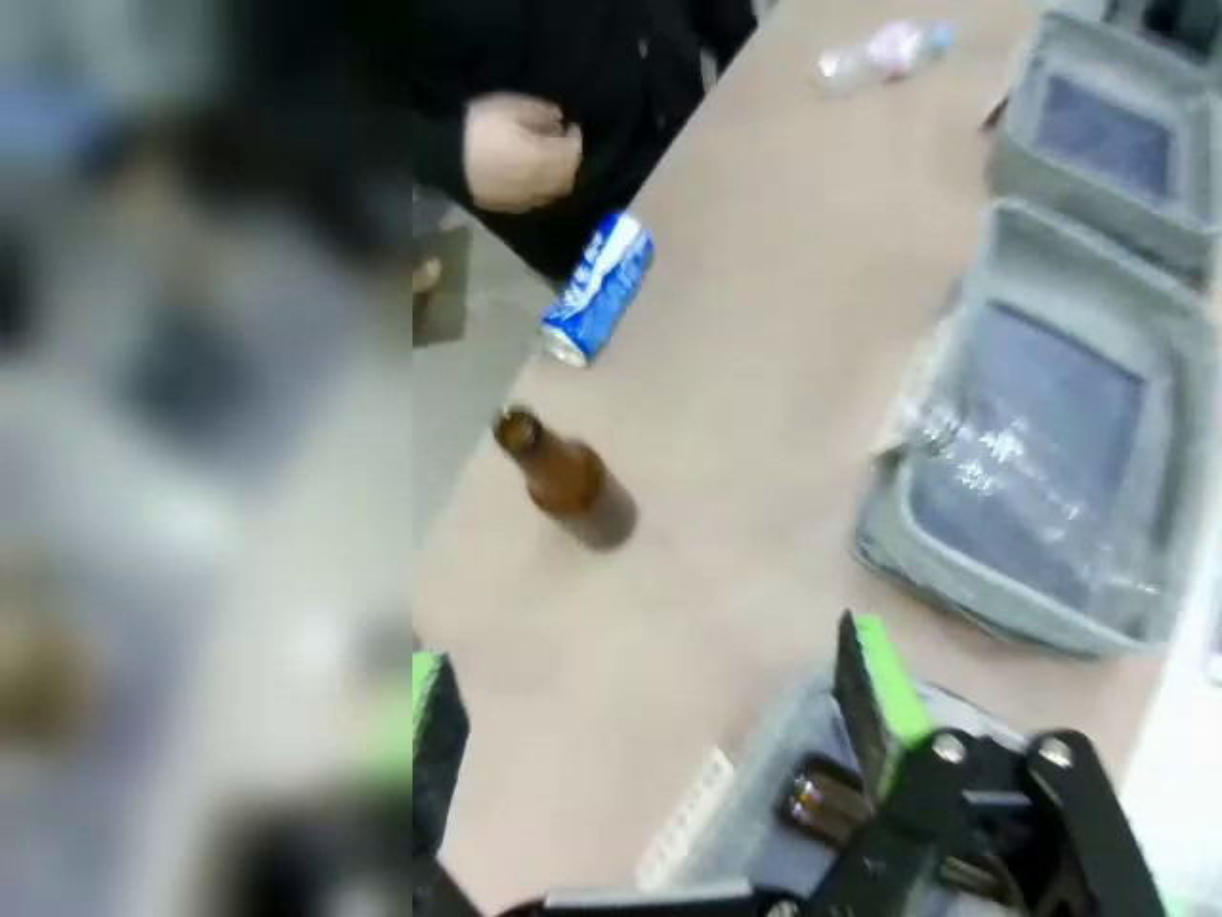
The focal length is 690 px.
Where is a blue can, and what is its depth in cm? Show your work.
Position in the image: (583, 316)
Edge pixels: (574, 274), (626, 306)
Size in the image = √((626 - 574)² + (306 - 274)²) = 61 px
Real size ≈ 5.3 cm
Distance from the camera = focal length · real size / size in the image = 690 · 5.3 / 61 = 60.0 cm
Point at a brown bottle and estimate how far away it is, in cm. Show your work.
Position in the image: (569, 486)
Edge pixels: (536, 504), (591, 448)
Size in the image = √((591 - 536)² + (504 - 448)²) = 78 px
Real size ≈ 4.9 cm
Distance from the camera = focal length · real size / size in the image = 690 · 4.9 / 78 = 43.3 cm
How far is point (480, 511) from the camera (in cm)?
56.9
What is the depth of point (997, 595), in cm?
36.5
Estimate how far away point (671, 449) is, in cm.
54.7
